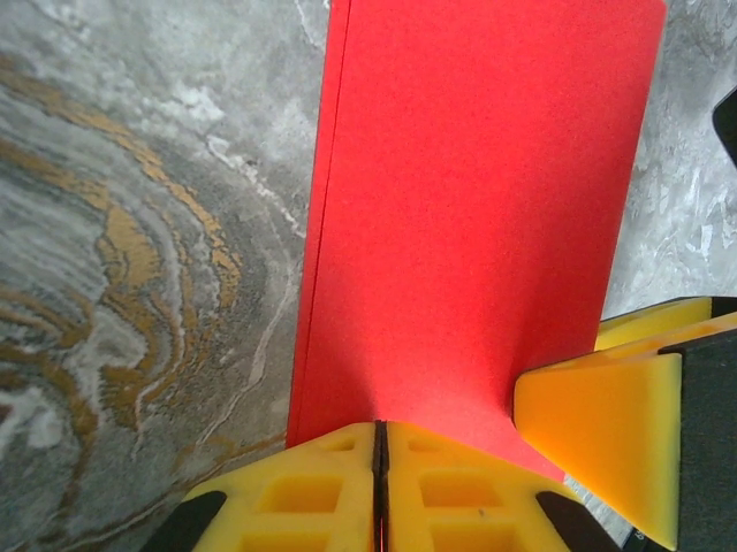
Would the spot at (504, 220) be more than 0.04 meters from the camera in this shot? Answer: yes
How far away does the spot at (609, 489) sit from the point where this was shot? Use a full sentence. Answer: In this image, the depth of the spot at (609, 489) is roughly 0.090 meters.
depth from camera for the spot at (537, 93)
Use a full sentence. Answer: The camera sees the spot at (537, 93) at a depth of 0.100 meters.
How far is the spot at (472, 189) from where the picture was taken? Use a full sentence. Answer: The depth at the spot at (472, 189) is 0.095 meters.
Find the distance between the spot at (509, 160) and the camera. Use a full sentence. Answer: In this image, the depth of the spot at (509, 160) is roughly 0.100 meters.
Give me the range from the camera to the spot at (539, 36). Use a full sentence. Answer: The camera sees the spot at (539, 36) at a depth of 0.096 meters.
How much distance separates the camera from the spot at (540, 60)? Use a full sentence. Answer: The estimated depth of the spot at (540, 60) from the camera is 0.099 meters.
